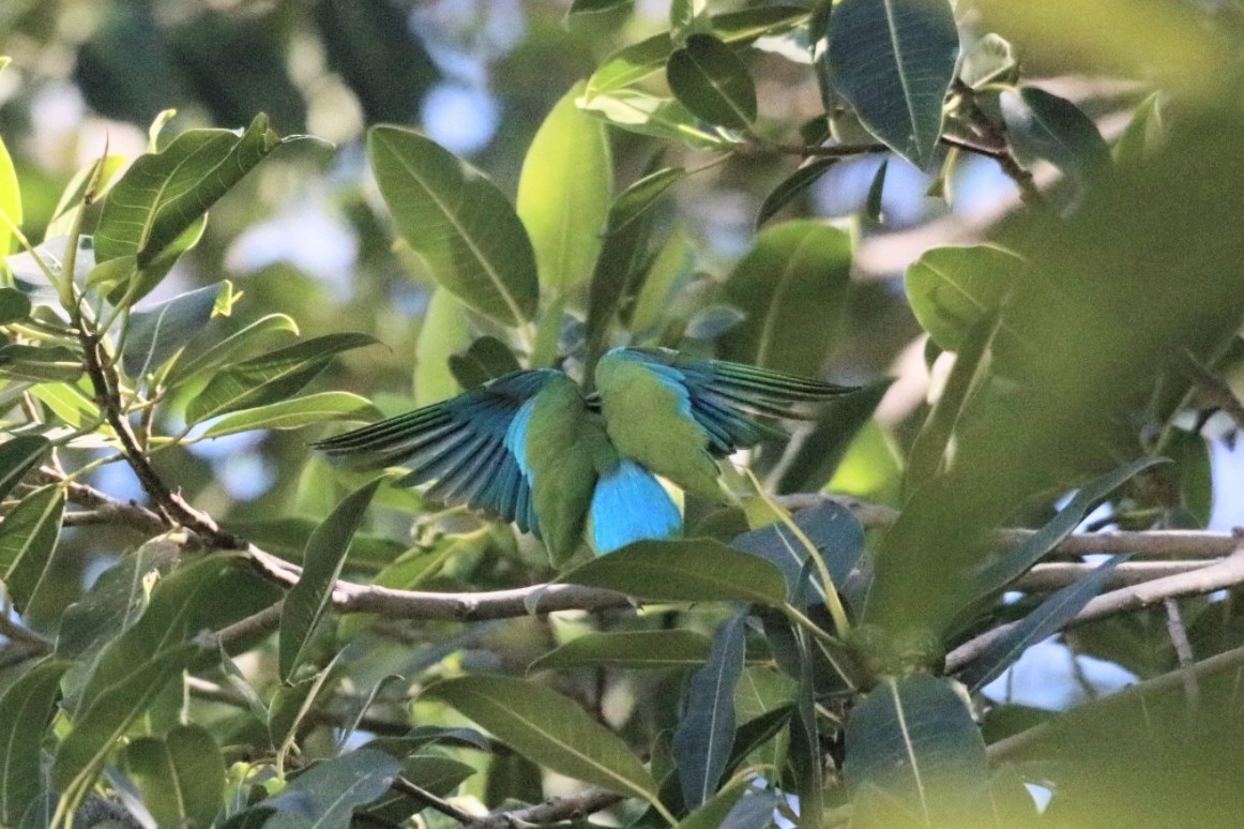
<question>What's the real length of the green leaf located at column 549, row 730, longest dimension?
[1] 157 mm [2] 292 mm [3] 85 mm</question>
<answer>3</answer>
